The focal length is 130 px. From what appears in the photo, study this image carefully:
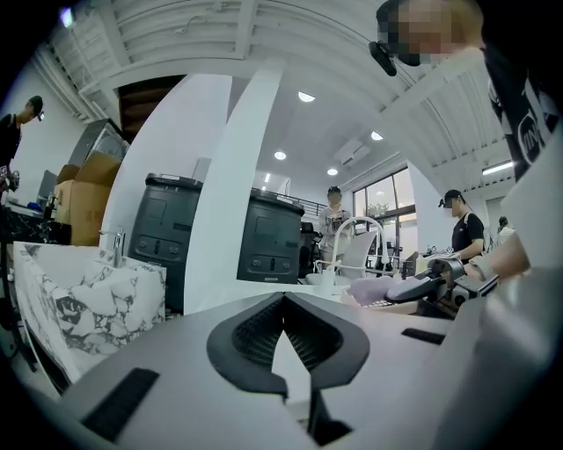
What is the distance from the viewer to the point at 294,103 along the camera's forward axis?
328.4cm

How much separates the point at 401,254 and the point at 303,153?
17.573 ft

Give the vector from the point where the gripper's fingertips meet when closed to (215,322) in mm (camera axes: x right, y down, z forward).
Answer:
(-45, 1, -51)

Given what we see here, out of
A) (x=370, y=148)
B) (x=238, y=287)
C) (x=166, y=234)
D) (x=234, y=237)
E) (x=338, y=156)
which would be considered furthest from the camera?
(x=338, y=156)

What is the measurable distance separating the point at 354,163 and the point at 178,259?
6554 mm

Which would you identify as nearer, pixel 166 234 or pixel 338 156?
pixel 166 234

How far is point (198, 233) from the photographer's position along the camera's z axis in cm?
48.5

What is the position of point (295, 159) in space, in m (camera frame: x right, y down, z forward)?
(0.580, -2.990, 5.580)

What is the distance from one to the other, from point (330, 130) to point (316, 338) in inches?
218.86

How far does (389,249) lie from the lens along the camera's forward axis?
106.26 inches

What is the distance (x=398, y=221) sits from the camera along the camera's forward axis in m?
4.017

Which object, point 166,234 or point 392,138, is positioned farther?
point 392,138

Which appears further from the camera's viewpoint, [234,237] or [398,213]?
[398,213]

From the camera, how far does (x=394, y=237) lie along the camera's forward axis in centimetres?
405.3

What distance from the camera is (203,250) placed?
0.480 meters

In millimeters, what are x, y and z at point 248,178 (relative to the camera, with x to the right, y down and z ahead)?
(-156, -217, 583)

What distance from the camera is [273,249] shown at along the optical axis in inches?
35.45

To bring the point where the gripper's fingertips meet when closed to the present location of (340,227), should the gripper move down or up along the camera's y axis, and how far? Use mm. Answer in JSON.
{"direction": "up", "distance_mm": 46}

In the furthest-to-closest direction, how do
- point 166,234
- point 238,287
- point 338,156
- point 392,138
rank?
point 338,156, point 392,138, point 166,234, point 238,287

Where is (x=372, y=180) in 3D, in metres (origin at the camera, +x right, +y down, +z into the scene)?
(4.213, -2.108, 5.307)

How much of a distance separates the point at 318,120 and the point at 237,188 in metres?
4.913

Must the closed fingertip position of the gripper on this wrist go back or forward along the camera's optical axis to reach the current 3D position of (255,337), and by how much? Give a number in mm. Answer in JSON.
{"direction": "back", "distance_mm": 42}

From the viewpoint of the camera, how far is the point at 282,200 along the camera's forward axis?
91.7 cm

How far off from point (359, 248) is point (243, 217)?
3.424 ft

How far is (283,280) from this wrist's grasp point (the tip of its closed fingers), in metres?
0.873

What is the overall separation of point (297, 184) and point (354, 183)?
2.873 meters

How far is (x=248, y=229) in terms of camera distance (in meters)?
0.838
